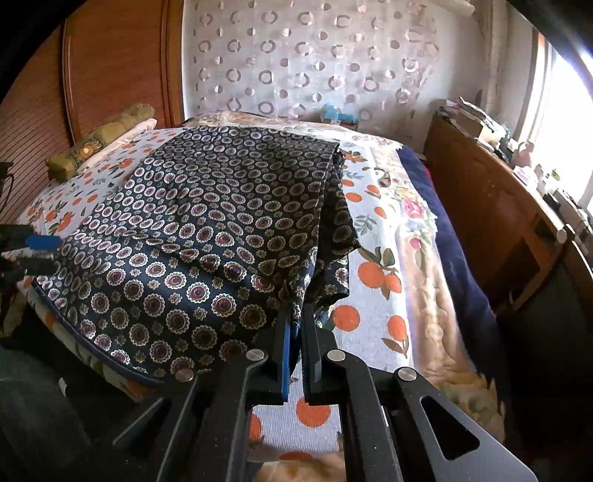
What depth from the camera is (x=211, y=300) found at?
16.4 cm

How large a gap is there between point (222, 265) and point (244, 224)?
0.053 metres

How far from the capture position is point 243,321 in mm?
158

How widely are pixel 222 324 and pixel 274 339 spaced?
0.077m

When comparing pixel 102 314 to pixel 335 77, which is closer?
pixel 102 314

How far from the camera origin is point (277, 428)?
0.140 meters

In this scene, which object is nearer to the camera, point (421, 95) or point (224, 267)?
point (224, 267)

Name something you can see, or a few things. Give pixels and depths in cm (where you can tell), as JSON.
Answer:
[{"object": "wooden desk", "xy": [493, 207], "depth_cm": 91.6}, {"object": "green pillow", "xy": [99, 139]}]

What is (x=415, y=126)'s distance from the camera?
1.660 metres

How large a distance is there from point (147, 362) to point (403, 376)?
0.551ft

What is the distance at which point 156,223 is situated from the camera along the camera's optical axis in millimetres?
208

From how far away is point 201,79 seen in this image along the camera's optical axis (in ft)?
5.201

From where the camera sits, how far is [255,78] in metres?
1.574

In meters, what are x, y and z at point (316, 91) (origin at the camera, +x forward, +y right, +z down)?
(1.627, 0.166, -1.390)

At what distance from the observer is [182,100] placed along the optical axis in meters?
1.752

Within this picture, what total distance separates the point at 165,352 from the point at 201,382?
9.8 cm

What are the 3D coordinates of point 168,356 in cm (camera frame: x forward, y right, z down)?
(14.0, -9.4, 7.5)

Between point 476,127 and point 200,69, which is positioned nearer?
point 476,127
